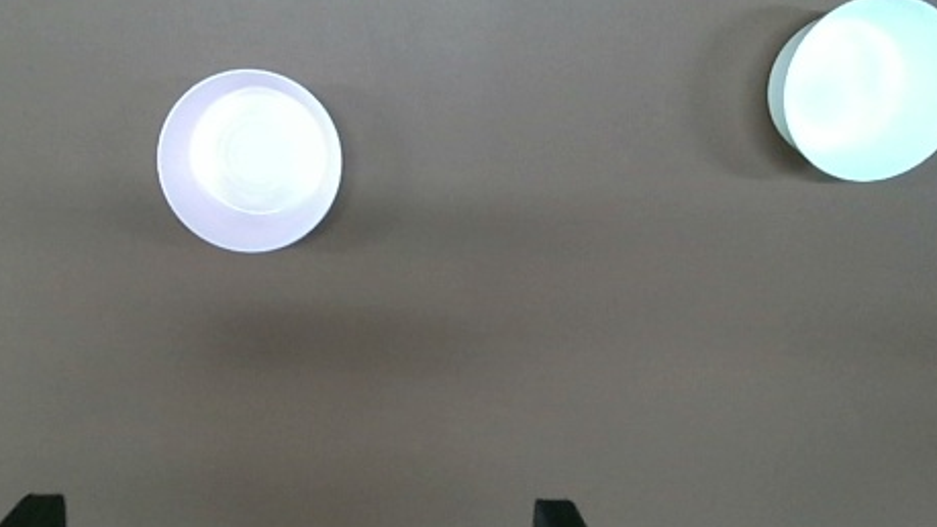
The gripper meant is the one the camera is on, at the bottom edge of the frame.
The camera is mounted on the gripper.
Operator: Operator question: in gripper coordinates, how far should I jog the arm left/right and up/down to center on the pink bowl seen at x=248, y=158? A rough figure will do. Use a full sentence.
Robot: Aligning the claw with the pink bowl seen at x=248, y=158 in the end effector's frame takes 6 centimetres left and 7 centimetres up.
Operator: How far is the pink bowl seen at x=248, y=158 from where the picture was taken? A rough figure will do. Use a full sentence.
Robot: The scene depth at the pink bowl seen at x=248, y=158 is 54 centimetres.
